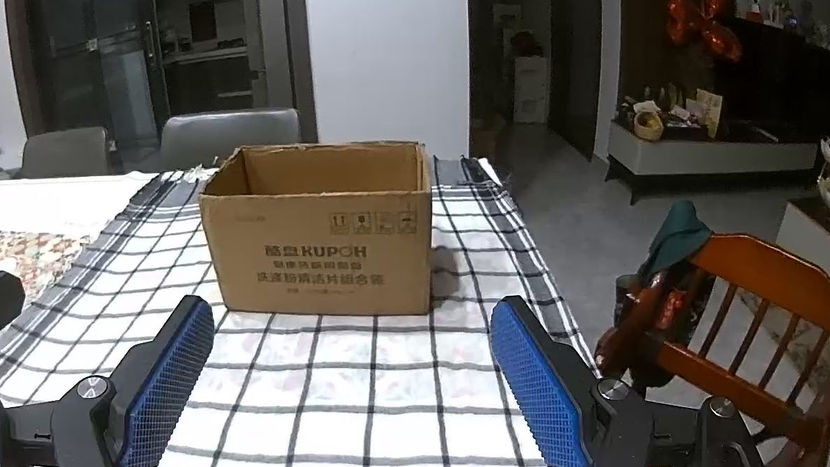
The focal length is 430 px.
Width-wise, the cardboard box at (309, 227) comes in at 0.228 metres.
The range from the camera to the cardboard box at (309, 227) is 0.410 metres.
